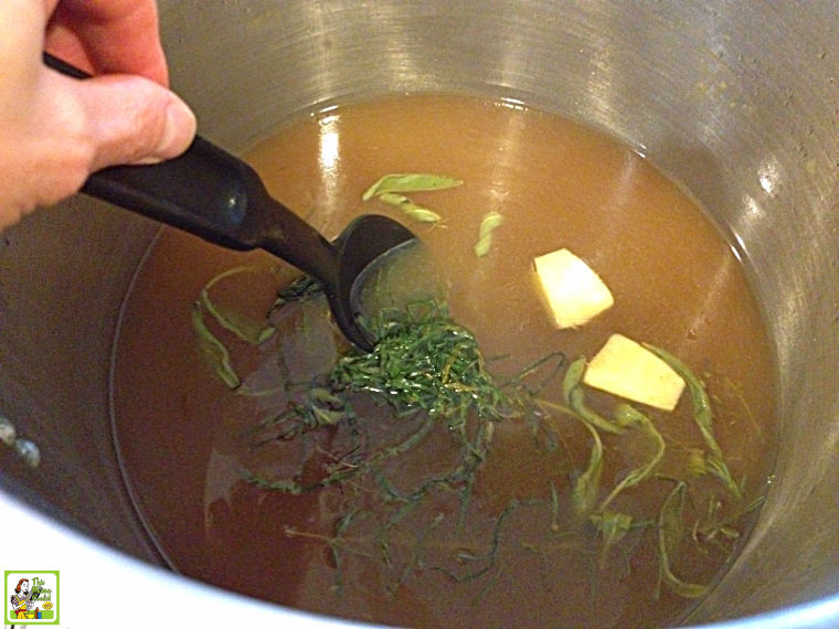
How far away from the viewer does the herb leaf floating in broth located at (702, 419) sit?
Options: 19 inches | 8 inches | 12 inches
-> 19 inches
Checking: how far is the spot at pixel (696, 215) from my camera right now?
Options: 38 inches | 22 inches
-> 22 inches
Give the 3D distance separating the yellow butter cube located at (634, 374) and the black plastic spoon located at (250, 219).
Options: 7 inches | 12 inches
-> 7 inches
